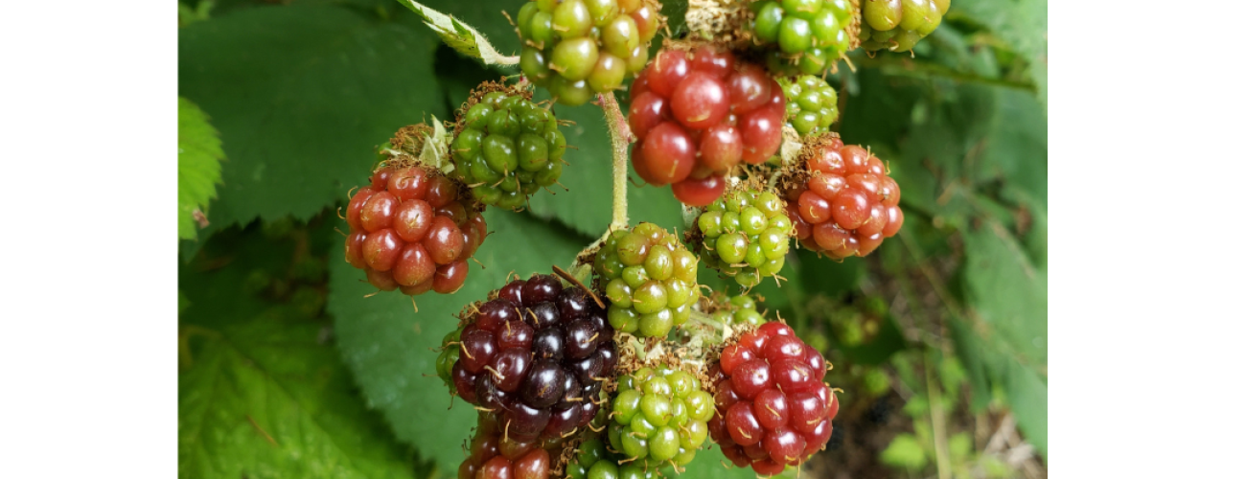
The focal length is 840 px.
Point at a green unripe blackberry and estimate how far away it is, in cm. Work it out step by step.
Position in the image: (507, 148)
Opposite edges: (491, 83), (519, 207)
Span in pixels = sqrt((519 - 491)**2 + (207 - 83)**2) = 127 px
Physical span ~ 1.6 cm
Depth = focal length * physical span / span in pixels = 840 * 1.6 / 127 = 10.6 cm
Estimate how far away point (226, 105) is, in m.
0.16
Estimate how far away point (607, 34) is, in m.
0.08
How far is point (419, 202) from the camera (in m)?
0.10
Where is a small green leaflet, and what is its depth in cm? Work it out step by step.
Position in the image: (196, 167)
Opposite edges: (194, 238), (197, 106)
Span in pixels = sqrt((197 - 194)**2 + (238 - 106)**2) = 132 px
Physical span ~ 2.2 cm
Depth = focal length * physical span / span in pixels = 840 * 2.2 / 132 = 14.0 cm
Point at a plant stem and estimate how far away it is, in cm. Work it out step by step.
Position in the image: (619, 157)
Opposite edges: (613, 94), (622, 228)
Span in pixels = sqrt((622 - 613)**2 + (228 - 94)**2) = 134 px
Physical span ~ 1.7 cm
Depth = focal length * physical span / span in pixels = 840 * 1.7 / 134 = 10.7 cm
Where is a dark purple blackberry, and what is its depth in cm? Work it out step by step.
Position in the image: (536, 357)
Opposite edges: (493, 413), (587, 292)
Span in pixels = sqrt((587 - 493)**2 + (413 - 292)**2) = 153 px
Physical span ~ 1.8 cm
Depth = focal length * physical span / span in pixels = 840 * 1.8 / 153 = 9.9 cm
